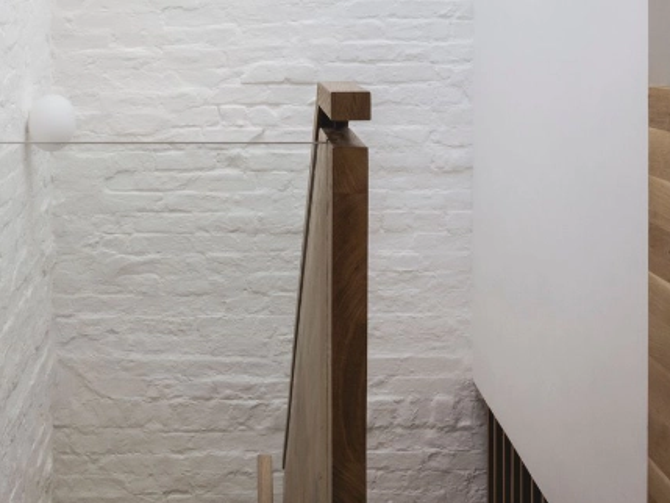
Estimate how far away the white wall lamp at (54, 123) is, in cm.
388.6
